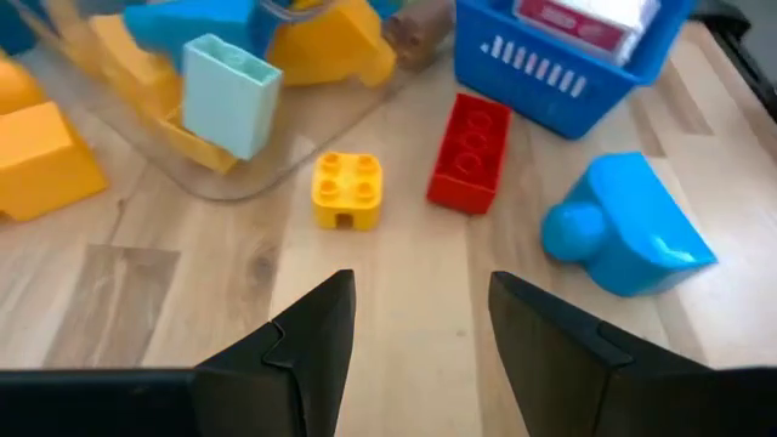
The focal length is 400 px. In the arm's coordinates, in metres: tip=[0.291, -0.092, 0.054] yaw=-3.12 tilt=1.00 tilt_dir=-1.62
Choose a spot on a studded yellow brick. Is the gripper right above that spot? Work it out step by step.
Studded yellow brick: pixel (349, 188)
Going straight down, the gripper lands at: (400, 362)
Error right in the picture ≈ -0.026 m
Error up in the picture ≈ 0.070 m
Picture right, in the arm's axes = (cos(yaw), sin(yaw)) = (cos(-3.12), sin(-3.12)) = (-1.000, -0.022)
Picture up, in the arm's axes = (-sin(yaw), cos(yaw)) = (0.022, -1.000)
Move = error right × picture right + error up × picture up = -0.026 × (-1.000, -0.022) + 0.070 × (0.022, -1.000) = (0.028, -0.069) m
Target = tip + move = (0.291, -0.092) + (0.028, -0.069) = (0.319, -0.161) m
Length of the move = √(0.028² + (-0.069)²) = 0.074 m
Lined up (within 0.02 m)? 0.074 ≥ 0.02, so no
